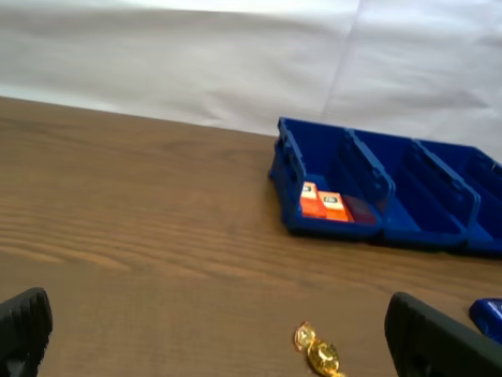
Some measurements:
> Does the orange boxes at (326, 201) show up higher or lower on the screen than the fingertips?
The orange boxes at (326, 201) is higher in the photo.
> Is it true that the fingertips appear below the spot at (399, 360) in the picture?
No.
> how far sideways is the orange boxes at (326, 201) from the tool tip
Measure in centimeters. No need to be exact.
That's 11 cm right.
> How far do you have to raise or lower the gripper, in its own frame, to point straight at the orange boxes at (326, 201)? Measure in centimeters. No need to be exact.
It's 12 cm down.
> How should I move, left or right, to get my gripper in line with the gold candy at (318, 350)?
Right!
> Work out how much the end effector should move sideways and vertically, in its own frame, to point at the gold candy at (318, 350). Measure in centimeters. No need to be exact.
Move the gripper 7 cm right and 16 cm down.
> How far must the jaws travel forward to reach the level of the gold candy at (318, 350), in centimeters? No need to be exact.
11 cm or so.
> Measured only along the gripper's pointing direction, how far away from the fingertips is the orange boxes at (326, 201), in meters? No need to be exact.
That'd be 0.29 m.
